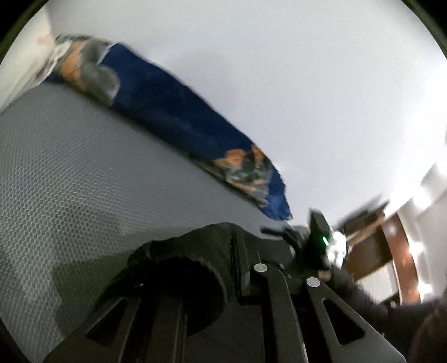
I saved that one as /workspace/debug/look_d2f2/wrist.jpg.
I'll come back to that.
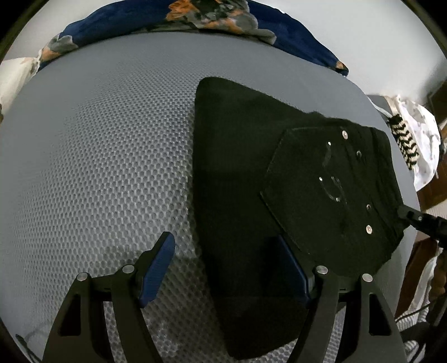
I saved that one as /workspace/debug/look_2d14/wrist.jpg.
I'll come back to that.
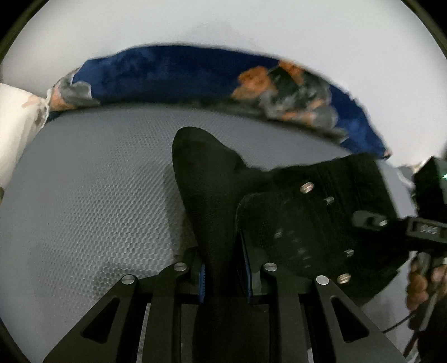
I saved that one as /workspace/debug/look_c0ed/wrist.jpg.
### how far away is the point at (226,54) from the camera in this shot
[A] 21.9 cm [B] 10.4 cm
A

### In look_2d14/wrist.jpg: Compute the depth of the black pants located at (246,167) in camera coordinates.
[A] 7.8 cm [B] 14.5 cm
B

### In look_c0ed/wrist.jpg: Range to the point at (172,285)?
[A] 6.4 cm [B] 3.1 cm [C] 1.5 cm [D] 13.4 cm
A

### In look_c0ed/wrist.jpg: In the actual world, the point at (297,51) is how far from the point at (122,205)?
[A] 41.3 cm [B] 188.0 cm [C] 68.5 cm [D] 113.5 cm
A

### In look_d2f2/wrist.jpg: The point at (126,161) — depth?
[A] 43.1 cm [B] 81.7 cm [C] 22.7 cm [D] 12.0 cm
C

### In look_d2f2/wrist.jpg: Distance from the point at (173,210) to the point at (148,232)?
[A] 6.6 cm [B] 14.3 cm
A

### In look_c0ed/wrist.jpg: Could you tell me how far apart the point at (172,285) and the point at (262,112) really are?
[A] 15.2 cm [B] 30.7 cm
B

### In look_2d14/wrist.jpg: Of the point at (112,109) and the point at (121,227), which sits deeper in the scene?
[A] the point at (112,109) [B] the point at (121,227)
A

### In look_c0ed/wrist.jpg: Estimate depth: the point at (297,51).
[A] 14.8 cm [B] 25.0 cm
B

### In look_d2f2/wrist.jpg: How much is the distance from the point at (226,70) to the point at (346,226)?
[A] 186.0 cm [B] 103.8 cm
A

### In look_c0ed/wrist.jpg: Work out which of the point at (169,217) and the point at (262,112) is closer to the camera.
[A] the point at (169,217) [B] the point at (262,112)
A

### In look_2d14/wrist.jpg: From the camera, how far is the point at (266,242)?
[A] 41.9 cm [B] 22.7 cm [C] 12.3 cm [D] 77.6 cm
C

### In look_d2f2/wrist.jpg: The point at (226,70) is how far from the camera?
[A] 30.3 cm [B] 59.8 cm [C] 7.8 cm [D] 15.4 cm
A

